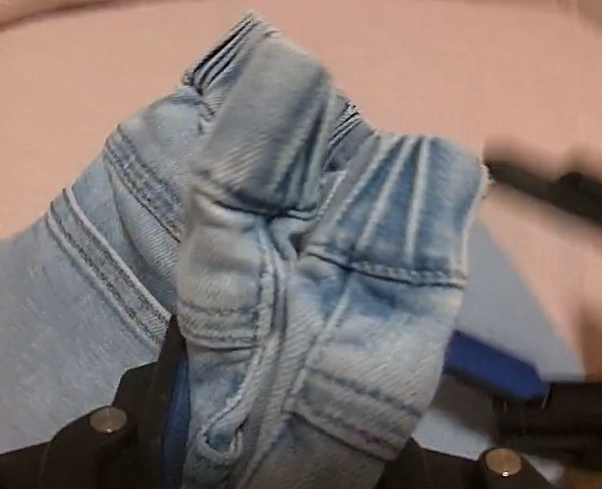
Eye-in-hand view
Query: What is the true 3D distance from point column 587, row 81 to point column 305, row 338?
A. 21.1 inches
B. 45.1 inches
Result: A
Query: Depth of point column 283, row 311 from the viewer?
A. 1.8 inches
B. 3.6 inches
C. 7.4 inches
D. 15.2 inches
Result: B
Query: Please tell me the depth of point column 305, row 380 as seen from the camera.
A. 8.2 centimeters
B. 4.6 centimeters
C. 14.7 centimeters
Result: A
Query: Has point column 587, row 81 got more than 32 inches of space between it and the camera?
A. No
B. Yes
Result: A
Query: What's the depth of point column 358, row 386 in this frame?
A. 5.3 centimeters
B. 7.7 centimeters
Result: B
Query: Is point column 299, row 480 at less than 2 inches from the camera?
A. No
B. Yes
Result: A
